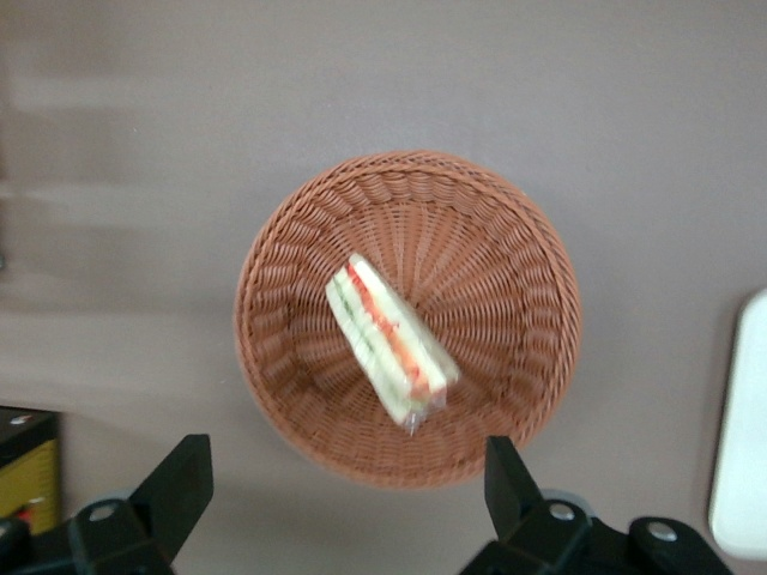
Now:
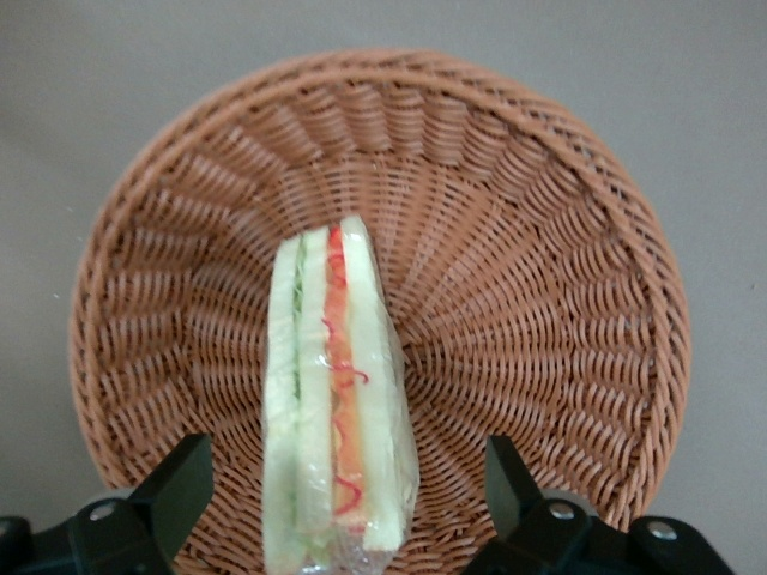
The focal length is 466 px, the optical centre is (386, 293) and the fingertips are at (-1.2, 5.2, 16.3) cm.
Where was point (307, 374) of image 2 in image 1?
[371, 337]
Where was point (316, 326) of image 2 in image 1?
[364, 315]
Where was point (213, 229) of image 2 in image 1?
[287, 299]
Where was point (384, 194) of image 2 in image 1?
[362, 234]
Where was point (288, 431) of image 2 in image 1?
[374, 365]
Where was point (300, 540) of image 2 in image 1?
[404, 403]
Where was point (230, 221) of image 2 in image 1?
[293, 290]
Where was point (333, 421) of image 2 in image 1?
[393, 350]
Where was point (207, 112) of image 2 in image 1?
[260, 244]
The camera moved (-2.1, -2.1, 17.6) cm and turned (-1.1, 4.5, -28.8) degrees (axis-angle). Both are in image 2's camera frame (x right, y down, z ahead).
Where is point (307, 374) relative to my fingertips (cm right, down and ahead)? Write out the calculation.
Match in image 1: (371, 337)
Lens distortion: small
With the camera's turn undone = (371, 337) rotated by (1.1, -4.5, 28.8) degrees = (318, 307)
Parallax in y = 307 − 374 = -67 px
Pixels from centre = 307 − 293 = 14 px
Depth = (focal length × move down − pixels from centre × move ahead) / parallax = (466 × (-2.1) − 14 × 17.6) / (-67) = (-978.6 − 246.4) / (-67) = -1225 / (-67) = 18.3 cm
Right of the camera = (x − centre x) × depth / focal length = (307 − 386) × 18.3 / 466 = -3.1 cm
Down from the camera = (y − centre y) × depth / focal length = (374 − 293) × 18.3 / 466 = 3.2 cm
Offset = (right, down, depth) − fingertips = (-3.1, 3.2, 18.3) − (-1.2, 5.2, 16.3) = (-1.9, -2.0, 2.0) cm
Between the fingers? no
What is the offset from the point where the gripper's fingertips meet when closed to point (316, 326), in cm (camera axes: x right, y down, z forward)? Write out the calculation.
Match in image 1: (364, 315)
Lens distortion: small
With the camera's turn undone = (364, 315) rotated by (1.1, -4.5, 28.8) degrees = (323, 284)
Parallax in y = 284 − 326 = -42 px
Pixels from centre = 284 − 293 = -9 px
Depth = (focal length × move down − pixels from centre × move ahead) / parallax = (466 × (-2.1) − (-9) × 17.6) / (-42) = (-978.6 − (-158.4)) / (-42) = -820.2 / (-42) = 19.5 cm
Right of the camera = (x − centre x) × depth / focal length = (316 − 386) × 19.5 / 466 = -2.9 cm
Down from the camera = (y − centre y) × depth / focal length = (326 − 293) × 19.5 / 466 = 1.4 cm
Offset = (right, down, depth) − fingertips = (-2.9, 1.4, 19.5) − (-1.2, 5.2, 16.3) = (-1.7, -3.8, 3.2) cm
Between the fingers? no
